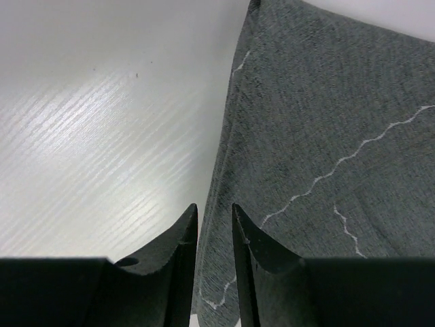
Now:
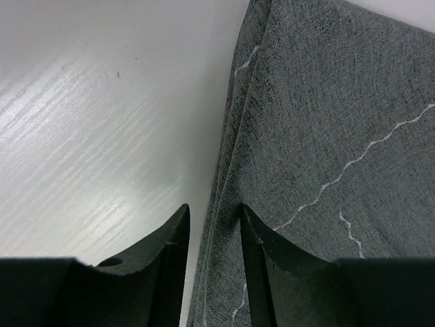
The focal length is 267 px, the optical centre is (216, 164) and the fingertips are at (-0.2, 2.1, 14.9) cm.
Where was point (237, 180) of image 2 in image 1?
[232, 165]
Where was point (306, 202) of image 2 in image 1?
[298, 193]
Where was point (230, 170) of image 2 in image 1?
[226, 157]
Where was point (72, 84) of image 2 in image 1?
[100, 82]
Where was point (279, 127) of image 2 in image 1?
[270, 120]
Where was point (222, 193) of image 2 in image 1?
[220, 177]
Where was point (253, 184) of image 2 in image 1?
[250, 172]
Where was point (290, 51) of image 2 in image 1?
[277, 54]
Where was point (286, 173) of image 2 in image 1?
[280, 164]
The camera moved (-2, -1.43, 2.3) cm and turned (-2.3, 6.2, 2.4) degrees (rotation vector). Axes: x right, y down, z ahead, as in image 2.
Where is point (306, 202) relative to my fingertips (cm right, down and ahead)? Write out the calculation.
Match in image 1: (298, 193)
Lens distortion: small
With the camera's turn undone = (298, 193) rotated by (2.3, -6.2, -2.4) degrees = (268, 179)
Shift in x = 268 − 306 = -38 px
Pixels from centre = 268 − 216 = 52 px
Depth = (focal length × move right − pixels from centre × move ahead) / shift = (267 × (-2) − 52 × 2.3) / (-38) = (-534 − 119.6) / (-38) = -653.6 / (-38) = 17.2 cm
Right of the camera = (x − centre x) × depth / focal length = (306 − 216) × 17.2 / 267 = 5.8 cm
Down from the camera = (y − centre y) × depth / focal length = (202 − 164) × 17.2 / 267 = 2.4 cm
Offset = (right, down, depth) − fingertips = (5.8, 2.4, 17.2) − (-0.2, 2.1, 14.9) = (6.0, 0.3, 2.3) cm
Would closing now pinch that exact spot? no
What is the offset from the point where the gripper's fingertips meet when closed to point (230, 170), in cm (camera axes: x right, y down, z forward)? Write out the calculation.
Match in image 1: (226, 157)
Lens distortion: small
With the camera's turn undone = (226, 157) rotated by (2.3, -6.2, -2.4) degrees = (197, 146)
Shift in x = 197 − 230 = -33 px
Pixels from centre = 197 − 216 = -19 px
Depth = (focal length × move right − pixels from centre × move ahead) / shift = (267 × (-2) − (-19) × 2.3) / (-33) = (-534 − (-43.7)) / (-33) = -490.3 / (-33) = 14.9 cm
Right of the camera = (x − centre x) × depth / focal length = (230 − 216) × 14.9 / 267 = 0.8 cm
Down from the camera = (y − centre y) × depth / focal length = (170 − 164) × 14.9 / 267 = 0.3 cm
Offset = (right, down, depth) − fingertips = (0.8, 0.3, 14.9) − (-0.2, 2.1, 14.9) = (1.0, -1.8, 0.0) cm
Would closing now pinch that exact spot? maybe
